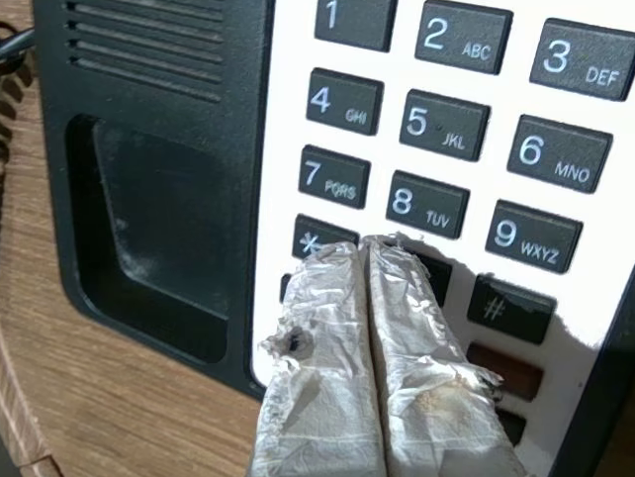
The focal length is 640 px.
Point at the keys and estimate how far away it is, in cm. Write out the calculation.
Pixel: (444, 128)
Opposite edges: (403, 116), (484, 135)
Apparent size = √((484 − 403)² + (135 − 116)²) = 83 px
Real size ≈ 1.4 cm
Distance from the camera = focal length × real size / apparent size = 640 × 1.4 / 83 = 10.8 cm
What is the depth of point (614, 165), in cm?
9.7
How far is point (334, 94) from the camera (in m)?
0.116
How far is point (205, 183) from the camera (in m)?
0.149
